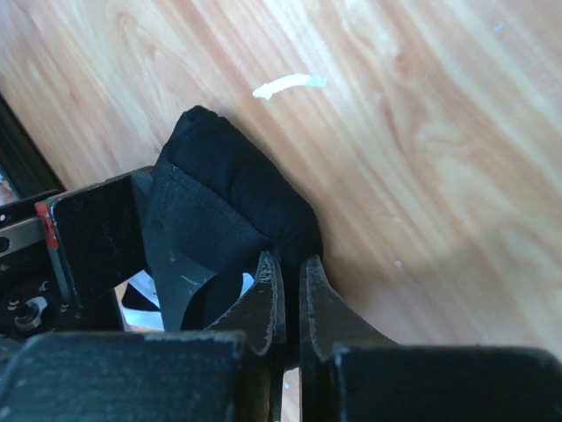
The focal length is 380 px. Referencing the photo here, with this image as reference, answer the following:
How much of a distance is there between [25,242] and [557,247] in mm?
182

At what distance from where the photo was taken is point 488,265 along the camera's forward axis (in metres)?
0.10

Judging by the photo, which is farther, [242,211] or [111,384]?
[242,211]

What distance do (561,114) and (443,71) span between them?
0.095 ft

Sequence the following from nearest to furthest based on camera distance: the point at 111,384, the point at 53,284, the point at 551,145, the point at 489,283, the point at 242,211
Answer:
the point at 111,384
the point at 551,145
the point at 489,283
the point at 242,211
the point at 53,284

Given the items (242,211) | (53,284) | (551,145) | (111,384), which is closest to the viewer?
(111,384)

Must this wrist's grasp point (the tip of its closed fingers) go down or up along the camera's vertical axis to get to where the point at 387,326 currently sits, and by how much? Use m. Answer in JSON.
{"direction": "down", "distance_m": 0.025}

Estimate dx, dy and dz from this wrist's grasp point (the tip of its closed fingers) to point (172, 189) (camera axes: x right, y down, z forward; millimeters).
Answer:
(-51, -28, 12)

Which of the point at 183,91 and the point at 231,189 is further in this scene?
the point at 183,91

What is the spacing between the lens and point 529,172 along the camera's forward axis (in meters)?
0.09

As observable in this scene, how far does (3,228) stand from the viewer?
0.486 feet

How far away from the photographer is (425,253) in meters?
0.12

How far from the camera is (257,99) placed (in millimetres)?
145

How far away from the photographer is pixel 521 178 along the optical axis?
9.1 centimetres

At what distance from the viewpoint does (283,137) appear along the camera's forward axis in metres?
0.14

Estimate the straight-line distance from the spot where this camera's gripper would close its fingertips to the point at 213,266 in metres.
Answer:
0.04

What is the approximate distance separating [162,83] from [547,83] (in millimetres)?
160

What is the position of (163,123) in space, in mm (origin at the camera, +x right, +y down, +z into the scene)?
(-60, -45, 199)

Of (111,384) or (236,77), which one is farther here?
(236,77)

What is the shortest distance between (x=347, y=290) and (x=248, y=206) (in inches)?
2.02

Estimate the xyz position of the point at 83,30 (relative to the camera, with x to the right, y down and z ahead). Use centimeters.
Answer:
(-11.3, -10.4, 22.2)

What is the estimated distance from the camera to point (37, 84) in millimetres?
310

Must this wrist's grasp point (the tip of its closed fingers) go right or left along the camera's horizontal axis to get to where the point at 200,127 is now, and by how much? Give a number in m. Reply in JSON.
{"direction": "left", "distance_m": 0.037}

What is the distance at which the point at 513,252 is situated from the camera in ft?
0.32

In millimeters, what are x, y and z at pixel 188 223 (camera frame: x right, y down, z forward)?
(-39, 5, 161)

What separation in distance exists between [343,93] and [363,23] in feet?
0.07
